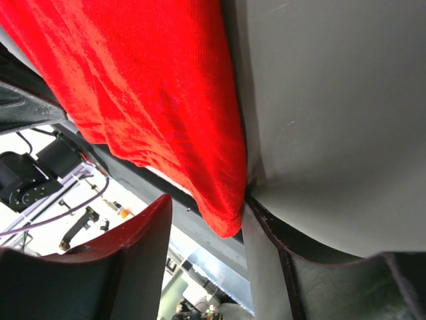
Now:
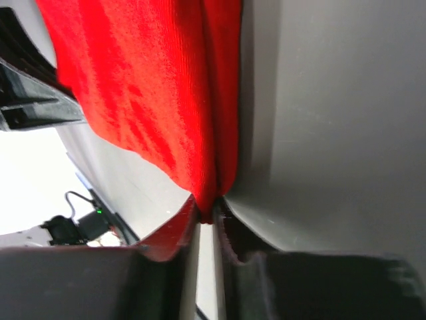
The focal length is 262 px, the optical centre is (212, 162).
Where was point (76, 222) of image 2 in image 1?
[35, 157]
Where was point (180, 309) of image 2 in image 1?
on the gripper
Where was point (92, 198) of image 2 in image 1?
[55, 130]
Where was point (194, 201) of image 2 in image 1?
on the gripper
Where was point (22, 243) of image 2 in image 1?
out of view
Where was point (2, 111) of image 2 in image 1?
out of view
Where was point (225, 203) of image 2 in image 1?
on the gripper
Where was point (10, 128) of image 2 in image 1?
out of view
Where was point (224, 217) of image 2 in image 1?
on the gripper
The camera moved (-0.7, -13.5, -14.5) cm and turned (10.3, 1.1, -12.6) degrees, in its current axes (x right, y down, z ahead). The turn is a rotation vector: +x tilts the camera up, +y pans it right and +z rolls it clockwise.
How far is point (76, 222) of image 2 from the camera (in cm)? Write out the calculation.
In image 1: (35, 157)
Lens distortion: small
With the camera's turn undone = (35, 157) rotated by (-10.3, -1.1, 12.6) degrees = (28, 164)
Parallax in y = 164 - 222 = -58 px
Pixels from centre = 164 - 162 = 2 px
Depth = (focal length * move down - pixels from centre * move ahead) / parallax = (262 * (-13.5) - 2 * (-14.5)) / (-58) = (-3537 - (-29)) / (-58) = -3508 / (-58) = 60.5 cm
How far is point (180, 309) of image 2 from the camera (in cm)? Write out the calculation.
In image 1: it moves with the camera, so can't triangulate
Depth by eye: about 5.7 cm
